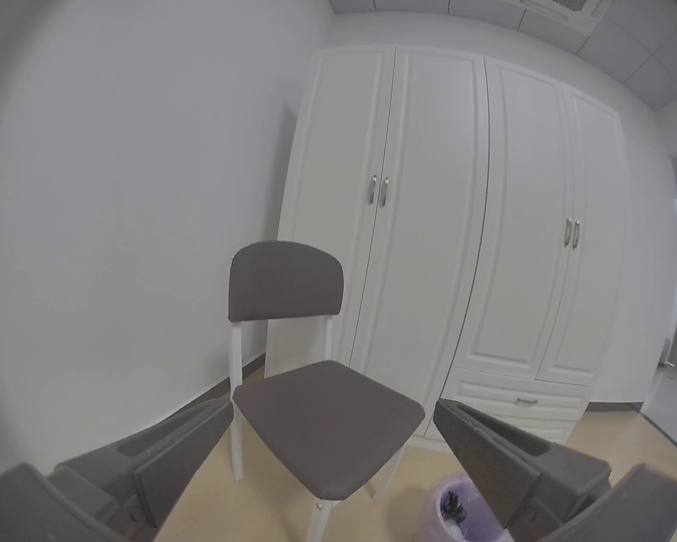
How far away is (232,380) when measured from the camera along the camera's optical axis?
0.495 meters

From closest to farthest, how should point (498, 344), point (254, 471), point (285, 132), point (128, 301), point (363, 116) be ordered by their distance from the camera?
point (128, 301)
point (254, 471)
point (498, 344)
point (363, 116)
point (285, 132)

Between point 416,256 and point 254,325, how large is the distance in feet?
2.936

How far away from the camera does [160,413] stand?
2.031 feet

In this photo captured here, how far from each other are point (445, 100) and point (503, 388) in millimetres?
1180

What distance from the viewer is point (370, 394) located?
554mm

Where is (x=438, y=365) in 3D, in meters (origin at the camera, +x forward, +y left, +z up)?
(0.795, -0.396, -0.363)

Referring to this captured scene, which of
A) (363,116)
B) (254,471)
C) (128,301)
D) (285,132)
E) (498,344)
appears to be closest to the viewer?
(128,301)

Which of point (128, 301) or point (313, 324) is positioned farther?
point (313, 324)

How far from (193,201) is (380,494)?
1226 millimetres

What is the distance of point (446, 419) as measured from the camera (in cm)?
7.5

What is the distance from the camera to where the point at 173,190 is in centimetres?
63.5

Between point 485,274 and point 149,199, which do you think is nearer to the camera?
point 149,199

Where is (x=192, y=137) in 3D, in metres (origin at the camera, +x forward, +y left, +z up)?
(0.654, 0.511, 0.489)

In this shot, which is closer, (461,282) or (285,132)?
(461,282)

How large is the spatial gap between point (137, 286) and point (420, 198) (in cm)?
100.6

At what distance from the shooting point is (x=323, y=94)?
86.3 cm

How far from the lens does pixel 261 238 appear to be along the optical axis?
116.6 cm

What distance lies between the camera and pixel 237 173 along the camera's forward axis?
912 millimetres

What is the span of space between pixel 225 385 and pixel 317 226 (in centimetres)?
91.5

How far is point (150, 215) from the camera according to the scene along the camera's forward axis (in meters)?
0.568

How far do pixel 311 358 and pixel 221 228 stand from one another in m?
0.679

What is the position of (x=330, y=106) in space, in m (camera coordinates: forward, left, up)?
(0.858, 0.029, 0.710)
